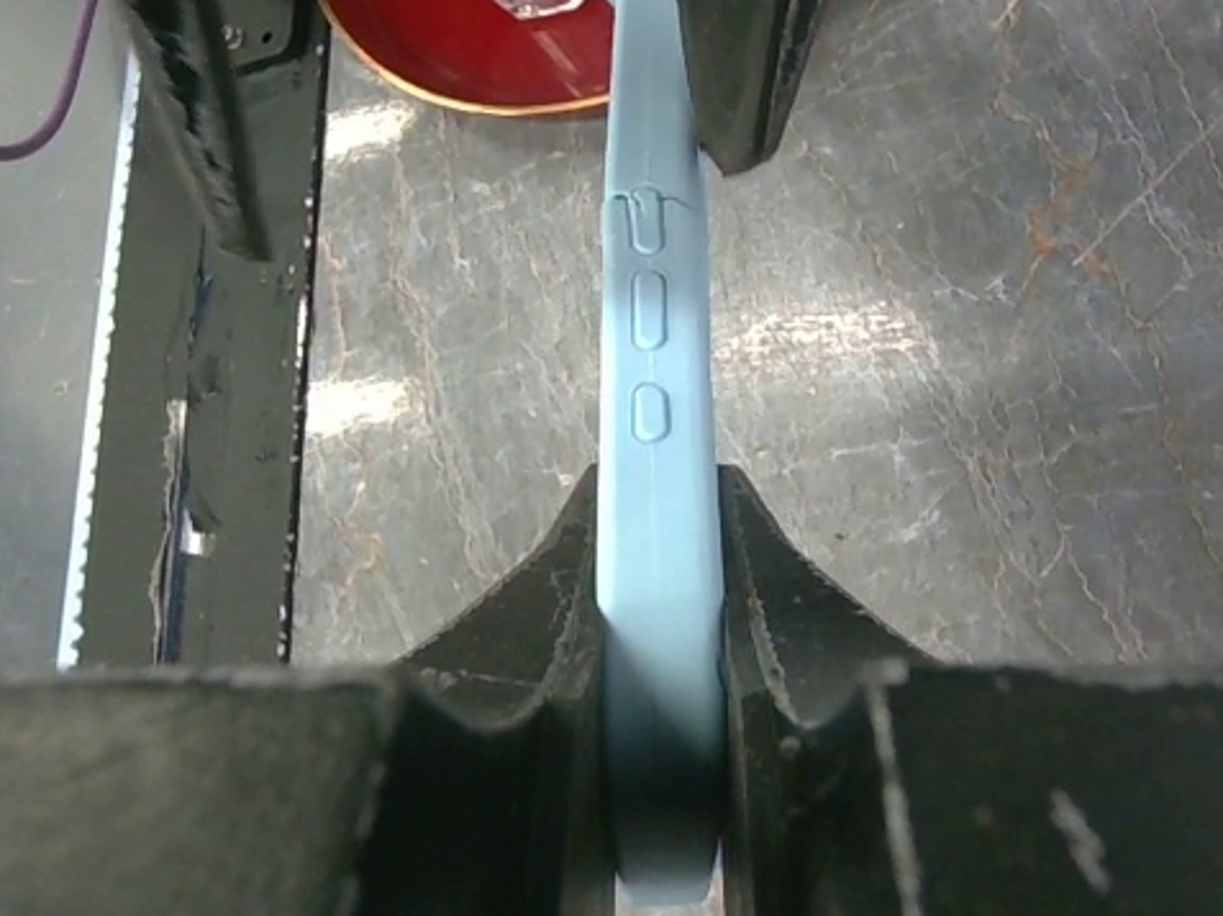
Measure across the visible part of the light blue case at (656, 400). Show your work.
Real size ≈ 1.2 cm
Opposite edges: (602, 401), (712, 399)
Size in pixels = √((712 − 602)² + (401 − 399)²) = 110 px
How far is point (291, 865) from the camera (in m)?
0.031
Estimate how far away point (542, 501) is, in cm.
36.8
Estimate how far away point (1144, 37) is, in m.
0.320
